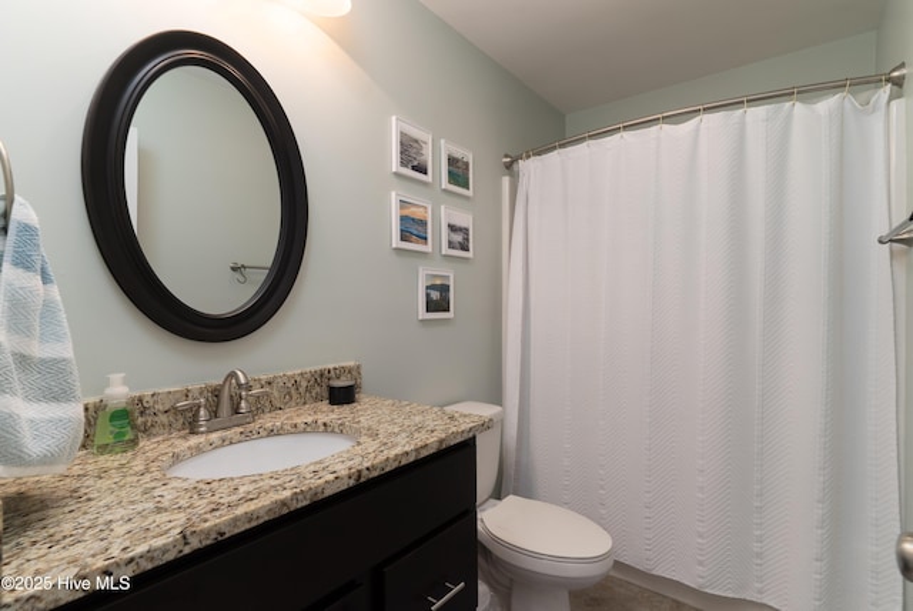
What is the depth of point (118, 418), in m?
0.861
